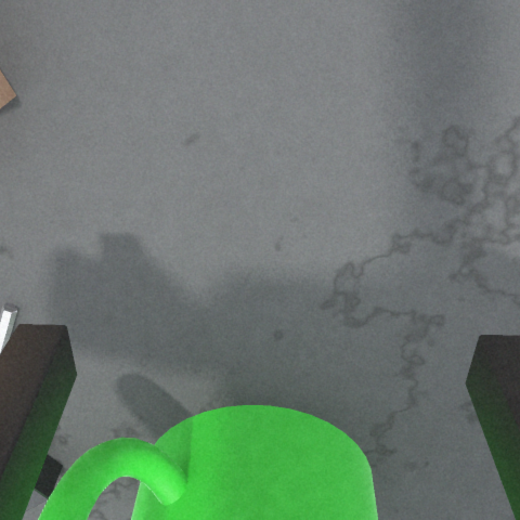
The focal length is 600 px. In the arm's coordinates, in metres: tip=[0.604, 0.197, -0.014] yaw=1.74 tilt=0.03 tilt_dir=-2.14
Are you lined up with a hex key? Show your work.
Hex key: pixel (1, 334)
Where the gripper would land: (276, 238)
Offset right in the image ≈ -0.078 m
Offset up in the image ≈ -0.032 m
Image right, in the arm's axes = (cos(yaw), sin(yaw)) = (cos(1.74), sin(1.74)) = (-0.168, 0.986)
Image up, in the arm's axes = (-sin(yaw), cos(yaw)) = (-0.986, -0.168)
Move = offset right × image right + offset up × image up = -0.078 × (-0.168, 0.986) + (-0.032) × (-0.986, -0.168) = (0.045, -0.072) m
New position = tip + move = (0.604, 0.197) + (0.045, -0.072) = (0.649, 0.125) m
Distance to move = √(0.045² + (-0.072)²) = 0.085 m
Lined up (within 0.02 m)? 0.085 ≥ 0.02, so no
